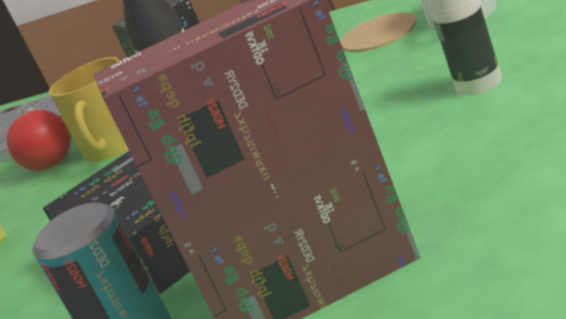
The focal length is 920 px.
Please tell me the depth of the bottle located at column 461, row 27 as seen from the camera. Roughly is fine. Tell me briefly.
Looks like 86 centimeters.
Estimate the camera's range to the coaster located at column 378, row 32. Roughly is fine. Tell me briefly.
Around 112 centimeters.
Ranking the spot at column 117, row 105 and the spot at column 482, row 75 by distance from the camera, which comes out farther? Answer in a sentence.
That's the spot at column 482, row 75.
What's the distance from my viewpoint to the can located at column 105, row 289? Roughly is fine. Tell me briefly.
66 centimeters or so.
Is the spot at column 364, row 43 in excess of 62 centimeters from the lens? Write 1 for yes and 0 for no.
1
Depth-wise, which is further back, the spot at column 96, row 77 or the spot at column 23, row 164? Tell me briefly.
the spot at column 23, row 164
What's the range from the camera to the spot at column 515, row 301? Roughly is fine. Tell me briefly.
Close to 61 centimeters.
